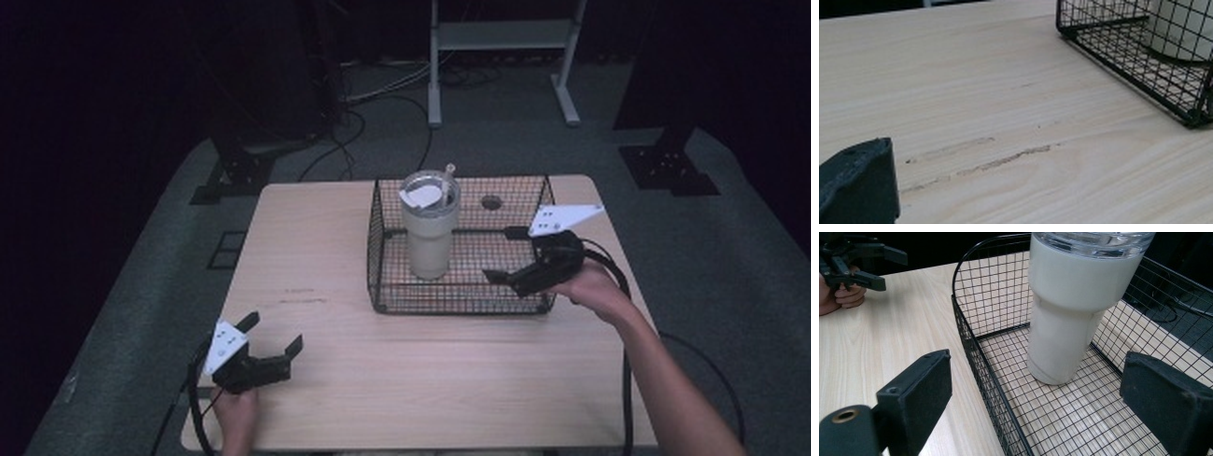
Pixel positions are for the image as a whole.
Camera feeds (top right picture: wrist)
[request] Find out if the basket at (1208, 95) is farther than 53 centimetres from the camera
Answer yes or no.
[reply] No
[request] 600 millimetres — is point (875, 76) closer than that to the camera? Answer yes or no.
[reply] Yes
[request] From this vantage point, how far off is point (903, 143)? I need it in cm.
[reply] Approx. 24.1 centimetres
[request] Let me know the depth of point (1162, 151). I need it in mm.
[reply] Approx. 224 millimetres
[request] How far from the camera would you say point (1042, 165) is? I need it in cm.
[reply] Approx. 21.7 centimetres
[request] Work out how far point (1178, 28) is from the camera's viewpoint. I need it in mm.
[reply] Approx. 327 millimetres
